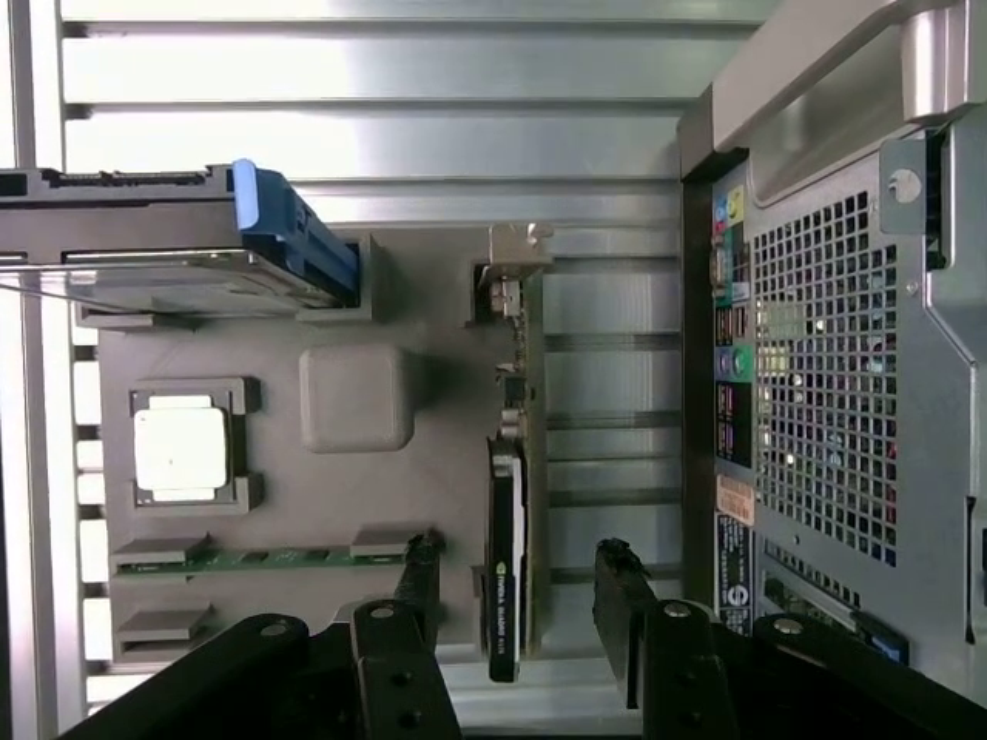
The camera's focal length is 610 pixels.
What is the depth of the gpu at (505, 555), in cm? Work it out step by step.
Physical size ~ 9.3 cm
Endpoints: (503, 682), (507, 441)
Size in pixels = sqrt((507 - 503)**2 + (682 - 441)**2) = 241 px
Depth = focal length * physical size / size in pixels = 610 * 9.3 / 241 = 23.5 cm
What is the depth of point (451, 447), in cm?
30.2
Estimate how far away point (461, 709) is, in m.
0.310
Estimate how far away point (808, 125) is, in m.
0.224
